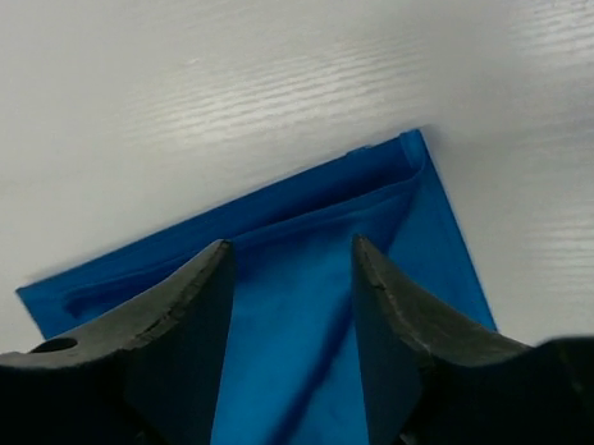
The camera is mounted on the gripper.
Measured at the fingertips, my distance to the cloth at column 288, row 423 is 158 mm.
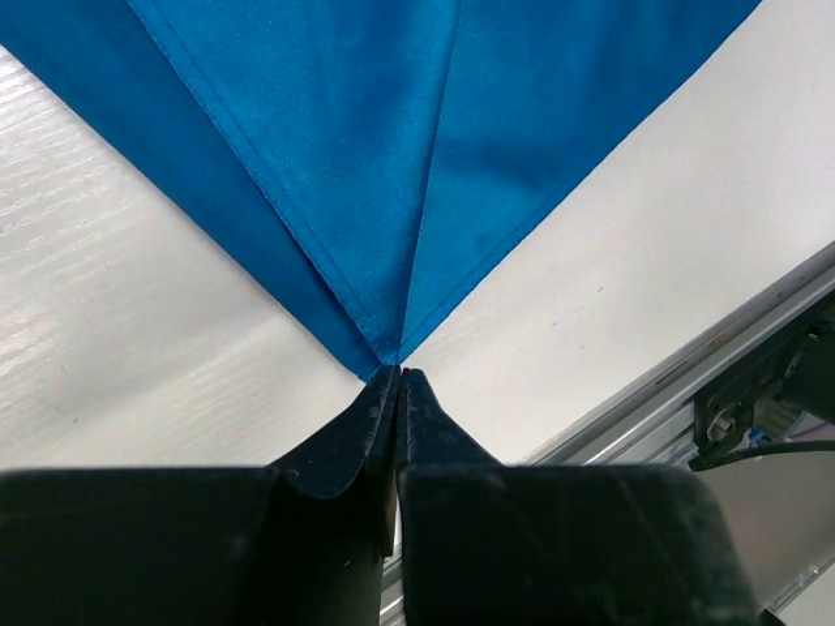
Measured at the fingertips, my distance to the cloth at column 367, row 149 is 74 mm.
